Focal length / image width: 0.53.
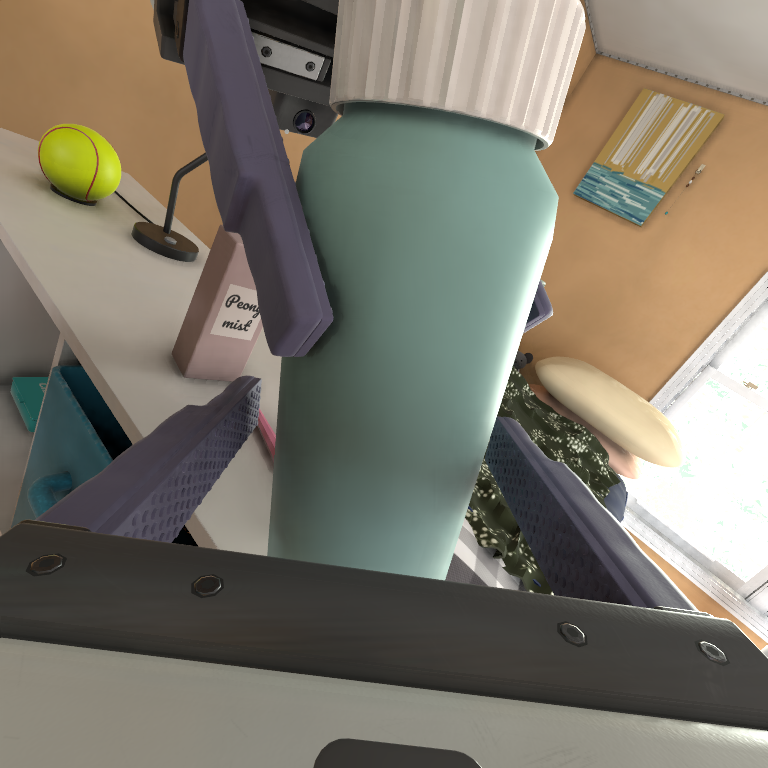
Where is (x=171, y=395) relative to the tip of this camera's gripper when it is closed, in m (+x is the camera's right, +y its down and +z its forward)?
(-0.176, -0.008, 0.152)

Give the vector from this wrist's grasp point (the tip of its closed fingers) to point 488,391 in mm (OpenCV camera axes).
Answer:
(37, -15, -71)

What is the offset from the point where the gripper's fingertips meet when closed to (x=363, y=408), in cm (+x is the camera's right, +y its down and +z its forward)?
(-0.3, -1.0, -7.9)

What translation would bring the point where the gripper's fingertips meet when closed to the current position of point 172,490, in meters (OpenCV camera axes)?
(-0.054, 0.011, -0.092)

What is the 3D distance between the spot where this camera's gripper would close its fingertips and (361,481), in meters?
0.071

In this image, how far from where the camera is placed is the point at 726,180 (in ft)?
6.412

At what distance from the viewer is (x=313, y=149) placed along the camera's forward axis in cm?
11.8

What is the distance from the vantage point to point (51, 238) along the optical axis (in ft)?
1.579

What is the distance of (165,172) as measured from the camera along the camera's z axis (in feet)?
3.791

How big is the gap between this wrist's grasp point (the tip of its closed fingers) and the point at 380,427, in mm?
78

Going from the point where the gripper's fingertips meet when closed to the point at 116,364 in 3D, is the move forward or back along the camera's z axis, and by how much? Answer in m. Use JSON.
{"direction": "forward", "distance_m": 0.149}

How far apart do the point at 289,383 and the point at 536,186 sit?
9.5 cm

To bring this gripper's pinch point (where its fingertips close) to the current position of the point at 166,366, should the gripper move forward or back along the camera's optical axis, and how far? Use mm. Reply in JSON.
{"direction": "forward", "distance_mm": 182}

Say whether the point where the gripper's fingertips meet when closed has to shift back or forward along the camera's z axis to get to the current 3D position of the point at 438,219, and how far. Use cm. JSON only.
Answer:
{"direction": "back", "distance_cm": 10.2}

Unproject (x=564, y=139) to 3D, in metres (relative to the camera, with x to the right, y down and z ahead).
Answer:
(0.985, -1.334, 2.326)

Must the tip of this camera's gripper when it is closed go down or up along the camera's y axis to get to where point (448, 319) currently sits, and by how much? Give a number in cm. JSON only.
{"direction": "up", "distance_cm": 3.5}

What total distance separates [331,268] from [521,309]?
0.191 feet

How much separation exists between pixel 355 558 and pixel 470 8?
159 millimetres

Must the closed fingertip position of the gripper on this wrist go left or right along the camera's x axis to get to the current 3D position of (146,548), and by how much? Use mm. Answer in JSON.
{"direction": "left", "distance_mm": 36}

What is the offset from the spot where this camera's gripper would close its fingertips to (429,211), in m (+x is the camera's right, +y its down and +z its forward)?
(0.015, -0.060, -0.103)
